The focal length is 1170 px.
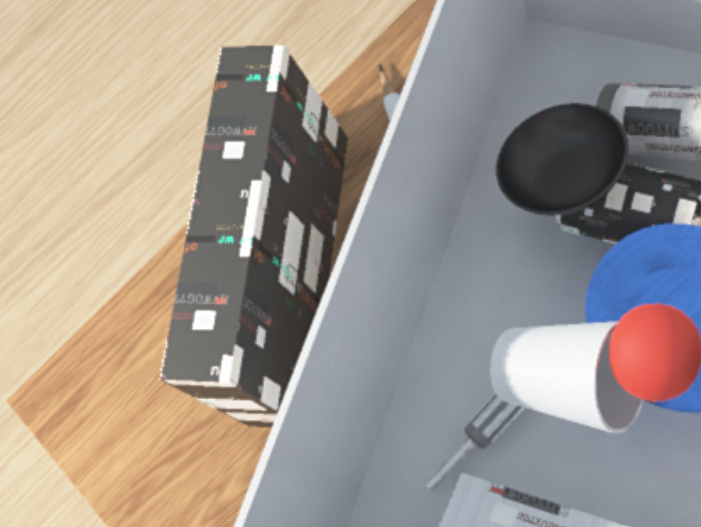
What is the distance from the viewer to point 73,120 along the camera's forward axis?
7.651 ft

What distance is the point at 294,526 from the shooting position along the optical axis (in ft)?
2.96

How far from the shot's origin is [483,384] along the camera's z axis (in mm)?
1019

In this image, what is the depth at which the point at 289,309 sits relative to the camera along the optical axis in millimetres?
999

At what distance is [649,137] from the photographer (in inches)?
38.56

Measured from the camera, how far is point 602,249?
102.6cm

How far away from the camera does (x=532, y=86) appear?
1095mm

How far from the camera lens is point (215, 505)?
1.06 m

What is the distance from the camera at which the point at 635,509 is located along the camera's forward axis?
3.117ft
